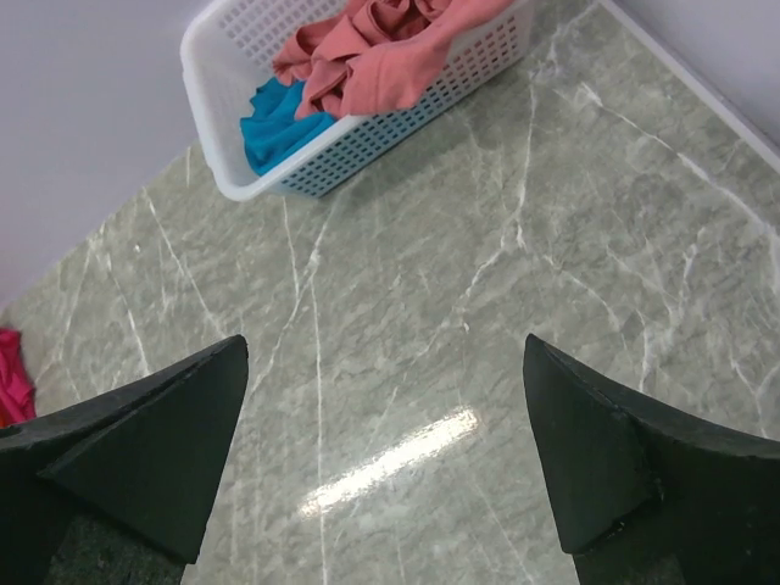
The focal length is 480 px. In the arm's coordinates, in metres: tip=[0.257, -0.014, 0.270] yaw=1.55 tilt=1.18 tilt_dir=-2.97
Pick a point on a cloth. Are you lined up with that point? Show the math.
Cloth: pixel (274, 134)
Going straight down, the gripper lands at: (539, 392)
Error right in the picture ~ -0.208 m
Error up in the picture ~ 0.235 m
Picture right, in the arm's axes = (cos(yaw), sin(yaw)) = (cos(1.55), sin(1.55)) = (0.021, 1.000)
Picture up, in the arm's axes = (-sin(yaw), cos(yaw)) = (-1.000, 0.021)
Move = error right * picture right + error up * picture up = -0.208 * (0.021, 1.000) + 0.235 * (-1.000, 0.021) = (-0.239, -0.203) m
Target = tip + move = (0.257, -0.014) + (-0.239, -0.203) = (0.018, -0.217) m
Distance to move = sqrt((-0.239)**2 + (-0.203)**2) = 0.314 m
Lined up (within 0.02 m)? 0.314 >= 0.02, so no
